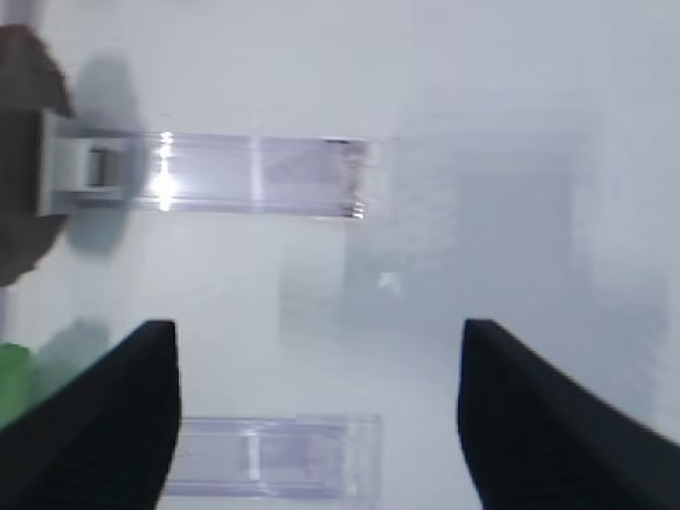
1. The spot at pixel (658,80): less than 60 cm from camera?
yes
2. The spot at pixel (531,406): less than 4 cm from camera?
no
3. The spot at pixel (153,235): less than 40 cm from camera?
yes
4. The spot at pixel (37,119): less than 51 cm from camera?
yes
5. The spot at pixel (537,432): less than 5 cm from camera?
no
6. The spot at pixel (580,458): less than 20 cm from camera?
yes
